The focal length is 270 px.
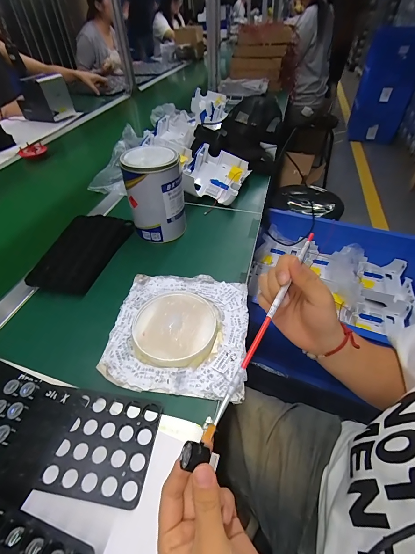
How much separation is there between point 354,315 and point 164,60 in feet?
7.979

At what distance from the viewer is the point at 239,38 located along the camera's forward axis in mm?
1220

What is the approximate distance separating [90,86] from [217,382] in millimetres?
1623

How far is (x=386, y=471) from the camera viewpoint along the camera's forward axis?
0.825ft

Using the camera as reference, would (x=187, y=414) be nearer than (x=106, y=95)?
Yes

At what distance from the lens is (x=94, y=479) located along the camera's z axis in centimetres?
27.9

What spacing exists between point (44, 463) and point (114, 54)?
7.877ft

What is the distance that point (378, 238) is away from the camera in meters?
0.836

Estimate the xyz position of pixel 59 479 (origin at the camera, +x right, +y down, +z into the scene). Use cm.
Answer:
(-15.1, 20.7, 27.9)

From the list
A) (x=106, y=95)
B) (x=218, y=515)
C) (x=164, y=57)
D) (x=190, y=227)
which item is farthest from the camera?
(x=164, y=57)

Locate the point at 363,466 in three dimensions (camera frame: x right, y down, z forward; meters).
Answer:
(0.157, 0.191, 0.276)

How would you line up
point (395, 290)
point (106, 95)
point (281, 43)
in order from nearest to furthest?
point (395, 290), point (281, 43), point (106, 95)

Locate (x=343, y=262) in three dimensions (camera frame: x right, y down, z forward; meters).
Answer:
(0.396, -0.043, 0.795)

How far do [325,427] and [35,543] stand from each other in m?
0.408

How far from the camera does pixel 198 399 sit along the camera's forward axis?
33.9cm

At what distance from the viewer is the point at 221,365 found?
14.41 inches

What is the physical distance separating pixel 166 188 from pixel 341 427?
1.629ft

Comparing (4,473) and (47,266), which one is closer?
(4,473)

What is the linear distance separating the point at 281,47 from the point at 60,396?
1.645m

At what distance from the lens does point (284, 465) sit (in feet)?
1.410

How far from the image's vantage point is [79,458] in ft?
0.957

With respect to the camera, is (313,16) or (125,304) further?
(313,16)

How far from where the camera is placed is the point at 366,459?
278 mm
